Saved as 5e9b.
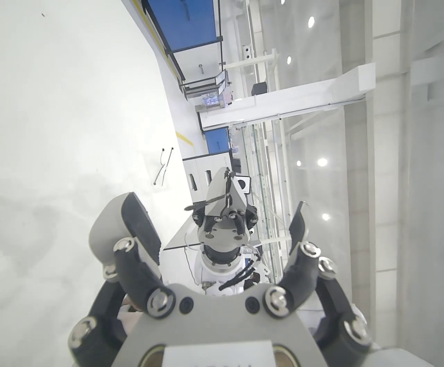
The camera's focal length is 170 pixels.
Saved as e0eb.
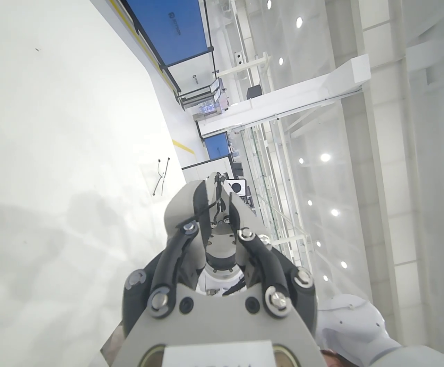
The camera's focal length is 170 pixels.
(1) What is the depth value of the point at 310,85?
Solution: 2.83m
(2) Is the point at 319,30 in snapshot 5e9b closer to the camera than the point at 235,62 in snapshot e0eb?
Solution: yes
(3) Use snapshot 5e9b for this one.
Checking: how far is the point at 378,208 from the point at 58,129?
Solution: 3.60m
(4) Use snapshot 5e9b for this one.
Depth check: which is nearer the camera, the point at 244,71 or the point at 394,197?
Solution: the point at 394,197
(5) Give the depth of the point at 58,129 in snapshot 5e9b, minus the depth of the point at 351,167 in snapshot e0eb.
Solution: -2.80m
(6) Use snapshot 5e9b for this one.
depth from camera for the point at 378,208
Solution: 2.49m
